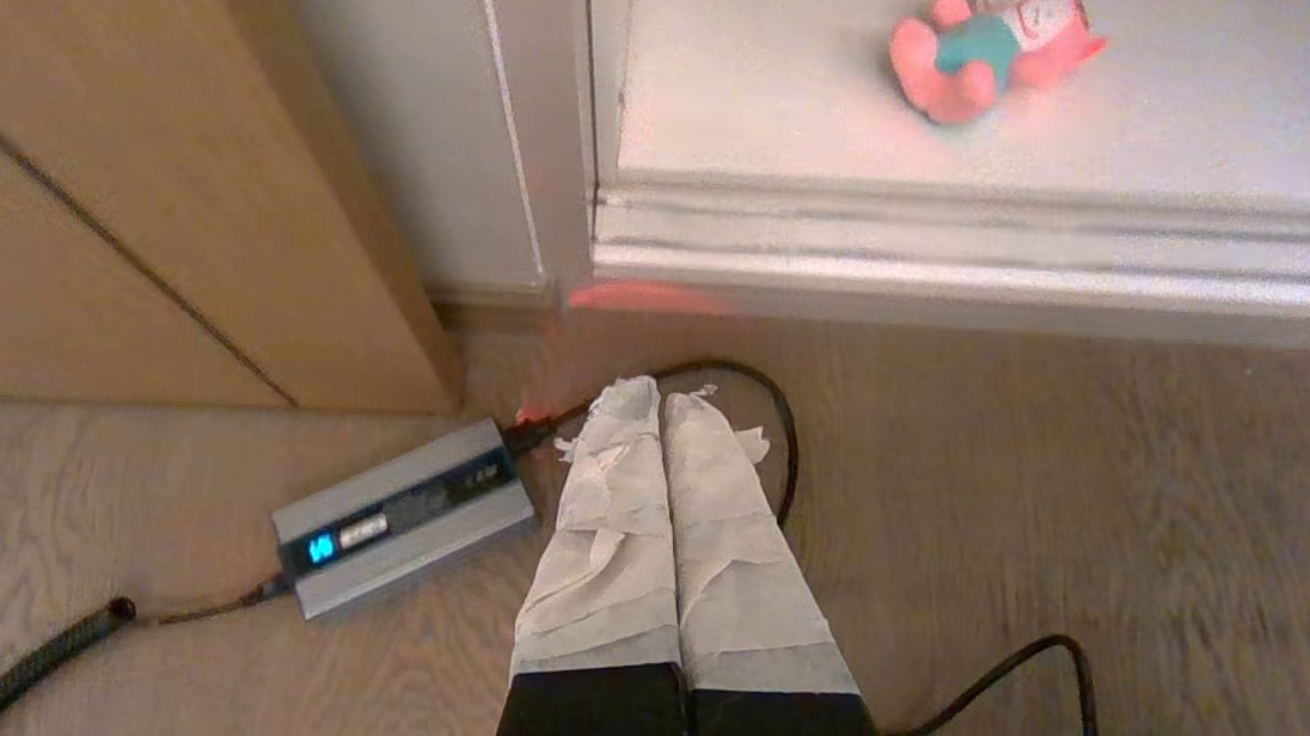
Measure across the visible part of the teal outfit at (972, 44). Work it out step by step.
True size ≈ 6.5 cm
Edge pixels: (941, 34), (1014, 59)
Size in pixels = sqrt((1014 - 941)^2 + (59 - 34)^2) = 77 px
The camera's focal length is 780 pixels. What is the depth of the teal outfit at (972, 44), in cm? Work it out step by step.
Depth = focal length * true size / size in pixels = 780 * 6.5 / 77 = 65.8 cm
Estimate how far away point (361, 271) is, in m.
0.488
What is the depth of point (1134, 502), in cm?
69.3
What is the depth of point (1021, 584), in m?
0.676
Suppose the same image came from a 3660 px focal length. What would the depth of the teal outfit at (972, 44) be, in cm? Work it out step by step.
Depth = focal length * true size / size in pixels = 3660 * 6.5 / 77 = 309.0 cm
